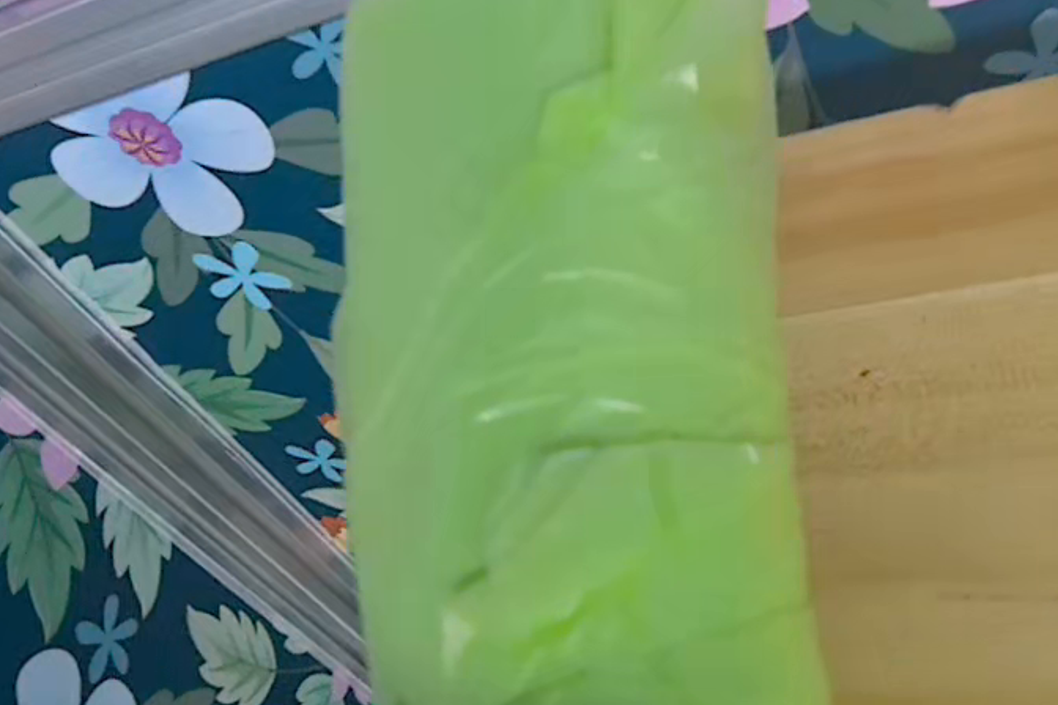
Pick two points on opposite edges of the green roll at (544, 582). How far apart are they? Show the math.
Physical size ≈ 3.7 cm
Endpoints: (363, 592), (803, 568)
Size in pixels = √((803 - 363)² + (592 - 568)²) = 441 px
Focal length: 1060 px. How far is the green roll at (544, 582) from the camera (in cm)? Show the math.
Depth = focal length · physical size / size in pixels = 1060 · 3.7 / 441 = 8.9 cm
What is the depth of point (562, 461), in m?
0.085
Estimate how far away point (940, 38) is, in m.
0.338
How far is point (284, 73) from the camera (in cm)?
35.6
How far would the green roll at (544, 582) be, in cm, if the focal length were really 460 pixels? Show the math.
Depth = focal length · physical size / size in pixels = 460 · 3.7 / 441 = 3.9 cm
